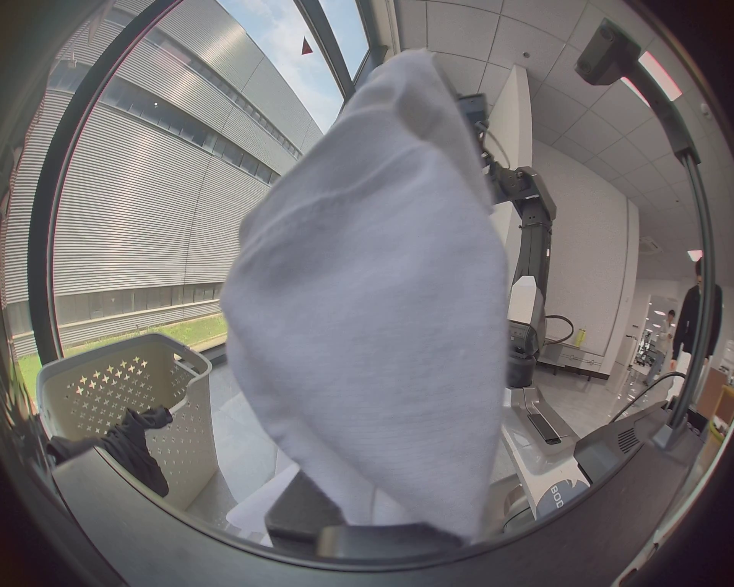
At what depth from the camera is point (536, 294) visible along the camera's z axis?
32.2 cm

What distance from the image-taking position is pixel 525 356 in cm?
34.4

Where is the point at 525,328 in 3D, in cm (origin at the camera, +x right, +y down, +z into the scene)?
(31.6, 7.3, 32.9)

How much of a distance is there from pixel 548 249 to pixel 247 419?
1.03m

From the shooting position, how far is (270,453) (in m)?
0.50

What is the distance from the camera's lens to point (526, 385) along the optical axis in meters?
0.34

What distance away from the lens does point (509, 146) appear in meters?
1.22

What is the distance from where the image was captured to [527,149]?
1.03m

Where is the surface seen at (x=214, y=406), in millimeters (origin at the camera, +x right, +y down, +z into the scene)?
(-579, 435, 579)

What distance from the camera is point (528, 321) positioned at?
1.064 ft

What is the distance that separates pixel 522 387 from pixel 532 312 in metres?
0.17

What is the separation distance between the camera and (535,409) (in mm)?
289

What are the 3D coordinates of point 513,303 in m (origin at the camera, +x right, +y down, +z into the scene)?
(0.311, 0.024, 0.367)

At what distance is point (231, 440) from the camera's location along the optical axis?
1.572ft
